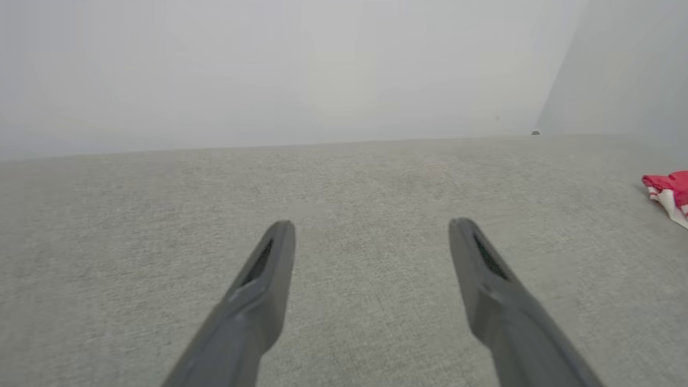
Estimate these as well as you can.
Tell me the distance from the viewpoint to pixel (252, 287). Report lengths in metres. 0.08
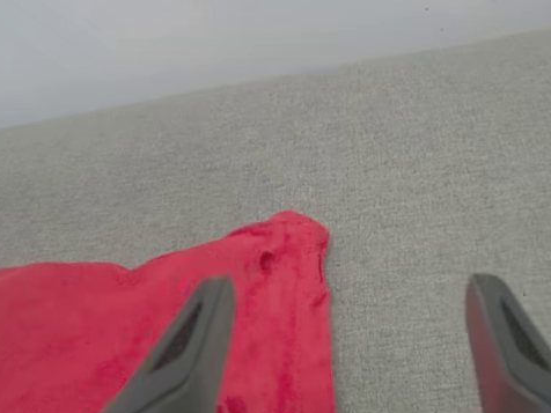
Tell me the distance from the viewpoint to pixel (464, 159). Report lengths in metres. 0.30
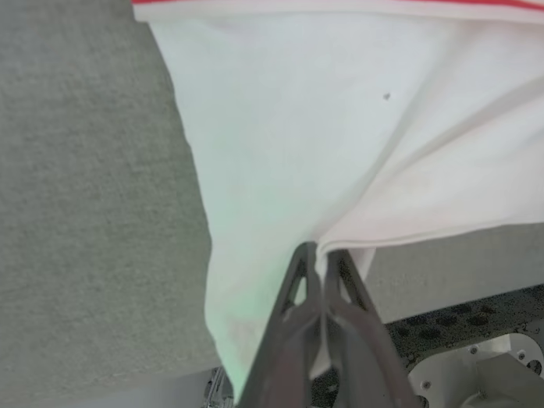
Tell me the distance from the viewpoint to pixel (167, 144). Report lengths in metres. 0.13
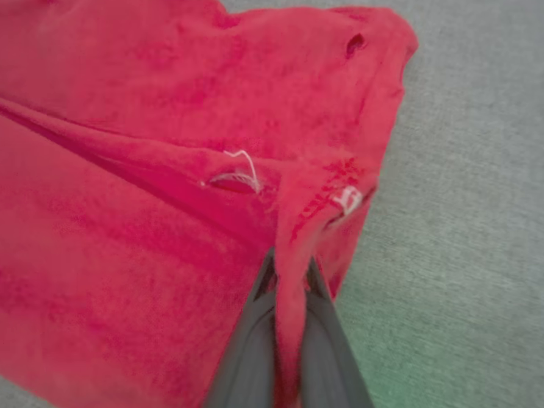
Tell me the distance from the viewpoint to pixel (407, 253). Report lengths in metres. 0.12
